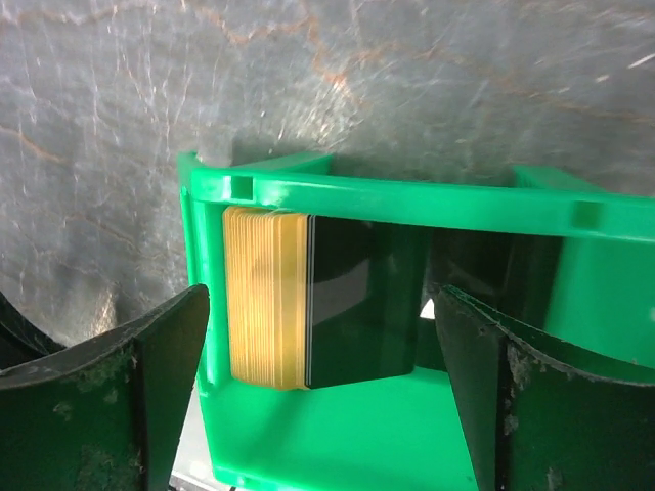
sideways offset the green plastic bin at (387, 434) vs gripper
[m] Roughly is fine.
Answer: 0.03 m right
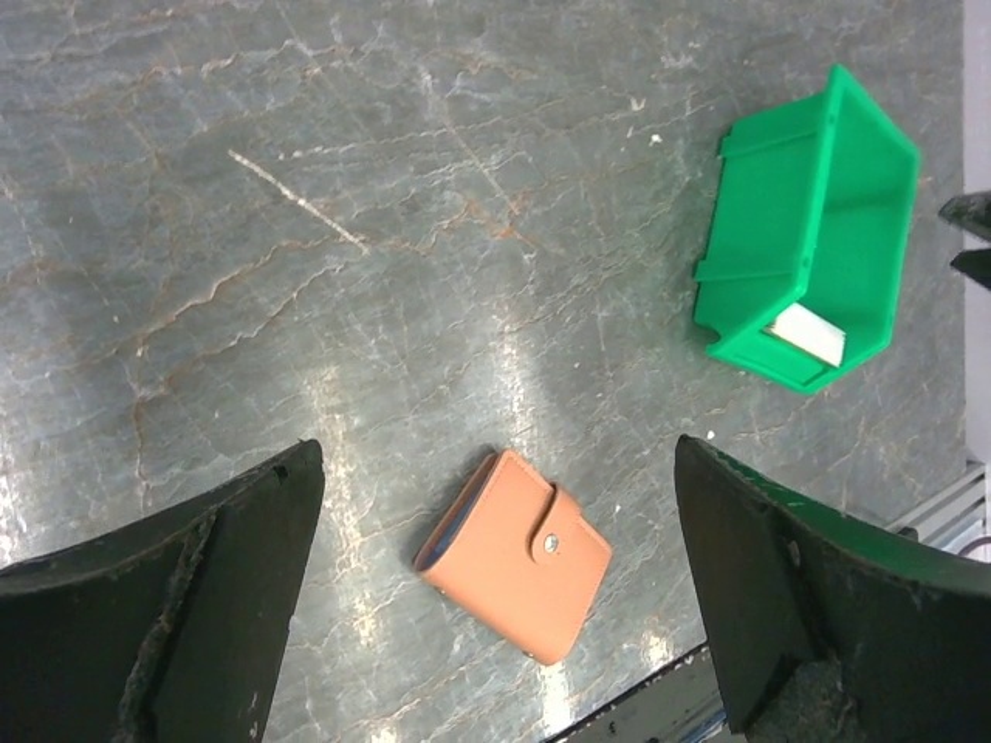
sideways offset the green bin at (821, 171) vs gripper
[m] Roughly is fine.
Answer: 0.19 m right
